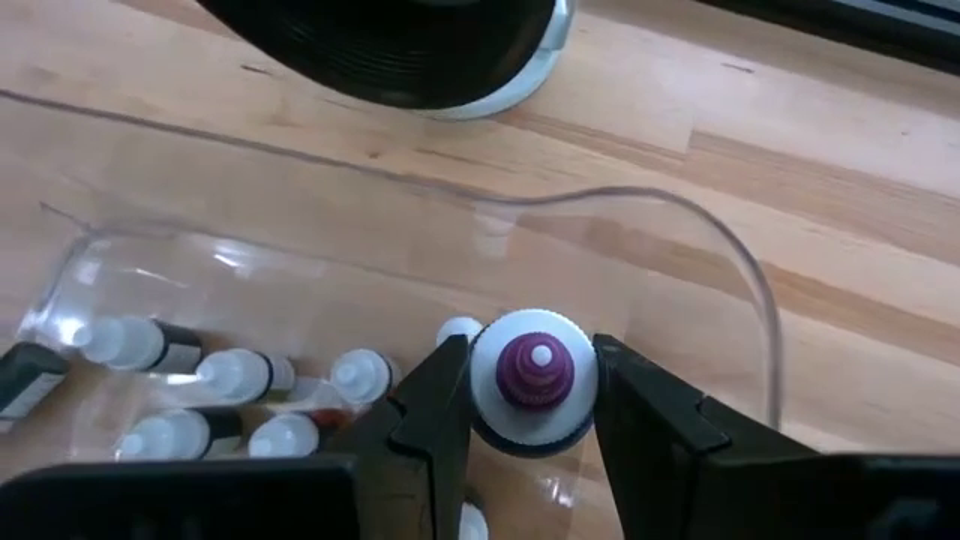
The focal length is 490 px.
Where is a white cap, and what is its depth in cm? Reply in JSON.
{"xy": [285, 437], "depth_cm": 14.9}
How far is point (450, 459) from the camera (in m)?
0.075
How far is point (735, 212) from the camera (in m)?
0.218
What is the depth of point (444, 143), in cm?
22.3
